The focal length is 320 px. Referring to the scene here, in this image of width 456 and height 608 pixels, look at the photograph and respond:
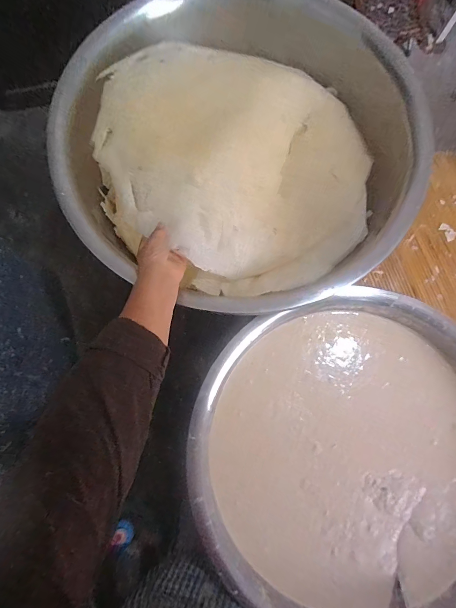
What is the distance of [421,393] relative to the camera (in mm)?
576

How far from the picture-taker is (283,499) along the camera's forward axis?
1.792 ft

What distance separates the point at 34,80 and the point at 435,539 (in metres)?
1.91

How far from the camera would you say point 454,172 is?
0.80 meters

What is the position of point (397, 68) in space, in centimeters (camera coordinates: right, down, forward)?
(31.7, -44.1, 59.8)

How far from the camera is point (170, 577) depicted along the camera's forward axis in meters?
0.55

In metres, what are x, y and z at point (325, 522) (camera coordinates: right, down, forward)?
(0.164, 0.367, 0.536)

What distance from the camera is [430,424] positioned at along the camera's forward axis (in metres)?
0.56

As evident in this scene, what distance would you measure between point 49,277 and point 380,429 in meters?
1.09

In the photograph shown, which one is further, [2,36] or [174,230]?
[2,36]

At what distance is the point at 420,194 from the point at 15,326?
0.97 m

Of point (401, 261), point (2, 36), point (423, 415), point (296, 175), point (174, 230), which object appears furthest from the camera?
point (2, 36)

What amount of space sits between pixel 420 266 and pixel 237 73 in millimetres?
582

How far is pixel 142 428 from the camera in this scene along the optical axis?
0.31 m

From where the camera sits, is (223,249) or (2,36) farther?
(2,36)

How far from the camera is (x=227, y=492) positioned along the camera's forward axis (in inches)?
21.31

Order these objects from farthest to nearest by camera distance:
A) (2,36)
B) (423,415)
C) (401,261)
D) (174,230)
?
(2,36) > (401,261) > (423,415) > (174,230)

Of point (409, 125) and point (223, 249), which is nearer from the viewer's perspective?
point (223, 249)

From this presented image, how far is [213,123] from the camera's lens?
574 millimetres

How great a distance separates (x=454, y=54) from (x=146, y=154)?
1943 millimetres

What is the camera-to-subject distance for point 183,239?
50.5 cm

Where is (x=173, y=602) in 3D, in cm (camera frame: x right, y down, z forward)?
(-8.5, 46.7, 49.9)

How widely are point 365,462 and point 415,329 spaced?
258 mm
